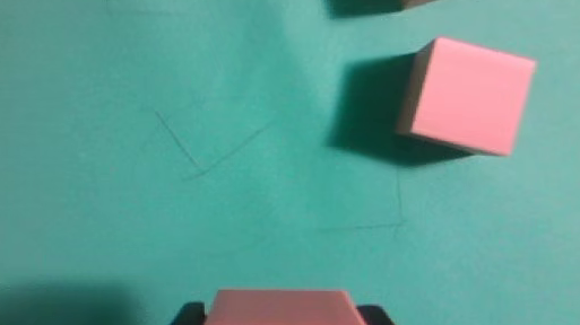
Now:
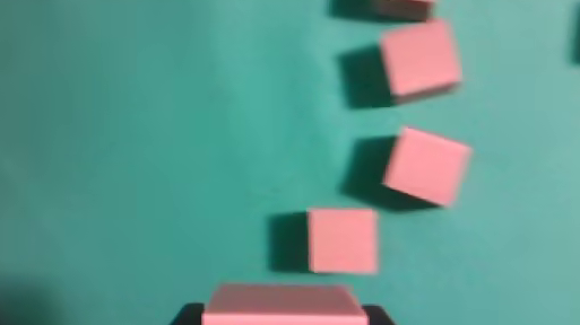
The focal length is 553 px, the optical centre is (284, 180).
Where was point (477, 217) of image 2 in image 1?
[526, 164]
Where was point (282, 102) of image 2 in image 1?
[229, 13]
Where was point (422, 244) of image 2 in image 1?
[451, 209]
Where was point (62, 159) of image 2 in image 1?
out of view
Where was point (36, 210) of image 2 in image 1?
out of view
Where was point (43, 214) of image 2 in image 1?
out of view
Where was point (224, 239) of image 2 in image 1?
[160, 230]
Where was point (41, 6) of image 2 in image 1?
out of view
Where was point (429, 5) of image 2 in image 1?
out of view
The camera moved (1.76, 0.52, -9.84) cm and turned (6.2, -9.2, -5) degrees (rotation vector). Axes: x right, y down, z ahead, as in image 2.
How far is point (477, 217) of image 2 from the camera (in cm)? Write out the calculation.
In image 1: (526, 164)
Lens distortion: small
Without the rotation = (526, 164) rotated by (-6.2, 9.2, 5) degrees = (640, 253)
Parallax in x = 640 − 477 = 163 px
Pixels from centre = 640 − 284 = 356 px
Depth = (focal length × move right − pixels from centre × move ahead) ÷ parallax = (553 × 1.76 − 356 × (-9.84)) ÷ 163 = (973.28 − (-3503.04)) ÷ 163 = 4476.32 ÷ 163 = 27.5 cm
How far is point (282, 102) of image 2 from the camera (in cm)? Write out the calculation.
In image 1: (229, 13)
Lens distortion: small
Without the rotation = (229, 13) rotated by (-6.2, 9.2, 5) degrees = (330, 76)
Parallax in x = 330 − 282 = 48 px
Pixels from centre = 330 − 284 = 46 px
Depth = (focal length × move right − pixels from centre × move ahead) ÷ parallax = (553 × 1.76 − 46 × (-9.84)) ÷ 48 = (973.28 − (-452.64)) ÷ 48 = 1425.92 ÷ 48 = 29.7 cm
